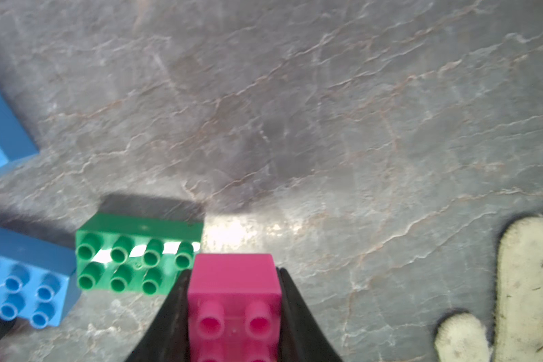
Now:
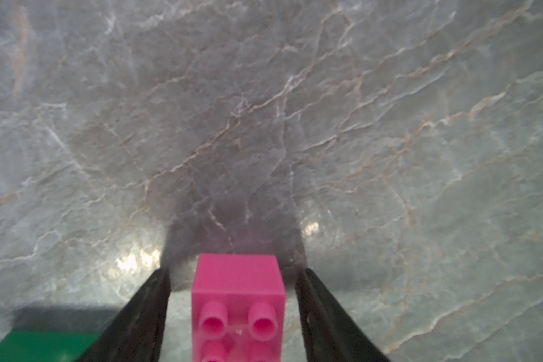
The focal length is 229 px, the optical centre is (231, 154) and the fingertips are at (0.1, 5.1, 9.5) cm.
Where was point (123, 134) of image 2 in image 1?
[206, 64]
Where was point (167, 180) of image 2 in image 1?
[232, 101]
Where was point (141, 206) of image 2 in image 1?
[211, 118]
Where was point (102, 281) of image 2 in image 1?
[173, 176]
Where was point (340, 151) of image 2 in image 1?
[353, 90]
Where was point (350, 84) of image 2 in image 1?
[363, 44]
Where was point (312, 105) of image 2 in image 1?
[337, 55]
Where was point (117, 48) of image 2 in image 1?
[212, 2]
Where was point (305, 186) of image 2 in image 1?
[327, 114]
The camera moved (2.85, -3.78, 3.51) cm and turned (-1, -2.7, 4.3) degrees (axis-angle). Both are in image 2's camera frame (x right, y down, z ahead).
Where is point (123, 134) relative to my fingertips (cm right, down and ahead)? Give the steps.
In image 1: (206, 64)
Lens distortion: small
Corrected for the turn = (206, 64) rotated by (1, 2.7, -4.3) degrees = (210, 62)
Shift in x = 210 - 123 = 87 px
Pixels from centre = 210 - 231 = -21 px
Depth = (focal length * move right - pixels from centre * move ahead) / shift = (229 * 2.85 - (-21) * 3.51) / 87 = (652.65 - (-73.71)) / 87 = 726.36 / 87 = 8.3 cm
Right of the camera = (x - centre x) * depth / focal length = (123 - 231) * 8.3 / 229 = -3.9 cm
Down from the camera = (y - centre y) * depth / focal length = (134 - 154) * 8.3 / 229 = -0.7 cm
From the fingertips = (right, down, depth) - fingertips = (-3.9, -0.7, 8.3) - (0.1, 5.1, 9.5) = (-4.0, -5.8, -1.2) cm
Would closing now pinch that exact spot? no
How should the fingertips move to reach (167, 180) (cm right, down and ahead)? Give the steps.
In image 1: (232, 101)
Lens distortion: small, but non-square pixels can throw off triangulation
Estimated depth: about 8.6 cm
Right of the camera = (x - centre x) * depth / focal length = (167 - 231) * 8.6 / 229 = -2.4 cm
Down from the camera = (y - centre y) * depth / focal length = (180 - 154) * 8.6 / 229 = 1.0 cm
From the fingertips = (right, down, depth) - fingertips = (-2.4, 1.0, 8.6) - (0.1, 5.1, 9.5) = (-2.5, -4.1, -0.9) cm
Would closing now pinch that exact spot? no
